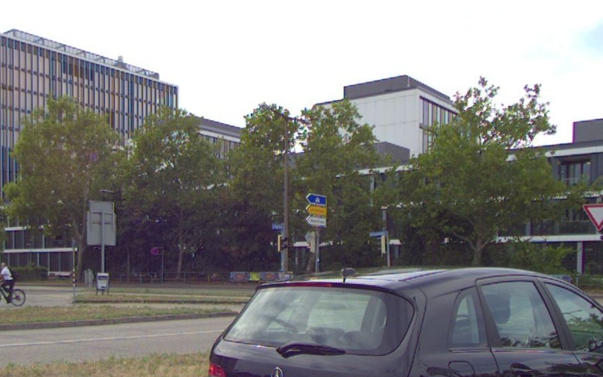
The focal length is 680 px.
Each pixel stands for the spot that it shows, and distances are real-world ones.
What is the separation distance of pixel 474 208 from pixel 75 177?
35.4m

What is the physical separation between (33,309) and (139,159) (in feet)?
131

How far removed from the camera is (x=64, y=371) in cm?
717

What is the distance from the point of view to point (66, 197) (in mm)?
61828

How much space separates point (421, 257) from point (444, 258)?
1.65m

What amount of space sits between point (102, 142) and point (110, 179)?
440 cm

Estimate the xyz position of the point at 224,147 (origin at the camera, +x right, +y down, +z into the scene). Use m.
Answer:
(-5.90, -2.97, 51.44)

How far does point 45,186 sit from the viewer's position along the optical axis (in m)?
59.9

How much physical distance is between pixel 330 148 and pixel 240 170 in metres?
6.64

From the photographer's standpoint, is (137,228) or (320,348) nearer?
(320,348)

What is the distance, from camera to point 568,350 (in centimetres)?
443

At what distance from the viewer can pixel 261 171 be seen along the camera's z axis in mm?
48624

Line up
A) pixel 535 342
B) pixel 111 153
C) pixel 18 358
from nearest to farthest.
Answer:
pixel 535 342, pixel 18 358, pixel 111 153

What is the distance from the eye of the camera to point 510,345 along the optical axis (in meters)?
4.05

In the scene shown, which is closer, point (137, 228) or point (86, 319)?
point (86, 319)

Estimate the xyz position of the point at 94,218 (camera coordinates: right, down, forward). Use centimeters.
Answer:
(-1129, 144, 3591)

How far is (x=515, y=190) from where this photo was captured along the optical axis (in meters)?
42.8

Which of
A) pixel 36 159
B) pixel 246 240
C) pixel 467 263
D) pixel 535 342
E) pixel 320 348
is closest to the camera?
pixel 320 348

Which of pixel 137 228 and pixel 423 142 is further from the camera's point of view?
pixel 137 228

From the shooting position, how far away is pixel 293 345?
374 cm

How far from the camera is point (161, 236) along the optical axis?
57.8 m

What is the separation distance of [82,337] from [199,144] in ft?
136

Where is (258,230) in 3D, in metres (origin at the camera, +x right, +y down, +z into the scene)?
(-3.36, 3.04, 52.36)
